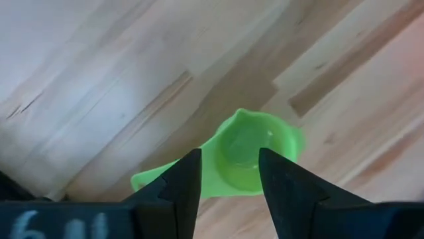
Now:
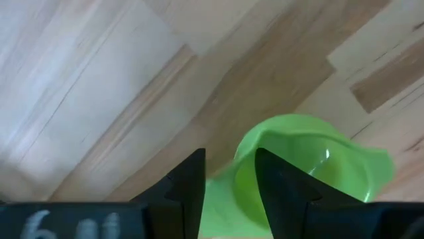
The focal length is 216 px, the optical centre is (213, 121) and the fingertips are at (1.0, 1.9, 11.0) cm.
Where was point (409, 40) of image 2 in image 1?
[315, 75]
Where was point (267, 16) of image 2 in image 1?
[238, 55]
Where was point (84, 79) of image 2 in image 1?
[112, 92]
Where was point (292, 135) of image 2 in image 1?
[253, 116]
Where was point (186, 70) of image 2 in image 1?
[185, 86]
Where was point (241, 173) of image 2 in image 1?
[221, 143]
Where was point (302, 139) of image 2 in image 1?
[258, 119]
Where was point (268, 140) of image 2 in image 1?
[239, 121]
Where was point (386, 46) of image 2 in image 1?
[304, 77]
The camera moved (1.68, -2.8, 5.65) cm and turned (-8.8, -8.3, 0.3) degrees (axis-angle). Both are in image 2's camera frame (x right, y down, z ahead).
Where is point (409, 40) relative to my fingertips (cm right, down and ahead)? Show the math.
In image 1: (315, 75)
Lens distortion: small
With the camera's turn undone = (315, 75) rotated by (8.8, 8.3, -0.3) degrees = (362, 32)
Shift in x = 362 - 409 = -47 px
Pixels from centre = 362 - 213 = 149 px
Depth = (focal length * move right - pixels from centre * move ahead) / shift = (216 * 1.68 - 149 * 5.65) / (-47) = (362.88 - 841.85) / (-47) = -478.97 / (-47) = 10.2 cm
Right of the camera: about 9.4 cm
Down from the camera: about -3.9 cm
From the fingertips = (right, down, depth) - fingertips = (9.4, -3.9, 10.2) - (1.0, 1.9, 11.0) = (8.4, -5.8, -0.8) cm
Is that point where the fingertips would close? no
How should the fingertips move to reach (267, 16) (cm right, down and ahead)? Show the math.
In image 1: (238, 55)
Lens distortion: small
With the camera's turn undone = (238, 55) rotated by (8.8, 8.3, -0.3) degrees = (273, 14)
Shift in x = 273 - 267 = 6 px, too small to triangulate
Depth by eye: about 10.4 cm
Right of the camera = (x - centre x) * depth / focal length = (267 - 213) * 10.4 / 216 = 2.6 cm
Down from the camera = (y - centre y) * depth / focal length = (16 - 121) * 10.4 / 216 = -5.1 cm
From the fingertips = (right, down, depth) - fingertips = (2.6, -5.1, 10.4) - (1.0, 1.9, 11.0) = (1.6, -7.0, -0.6) cm
Is that point where the fingertips would close? no
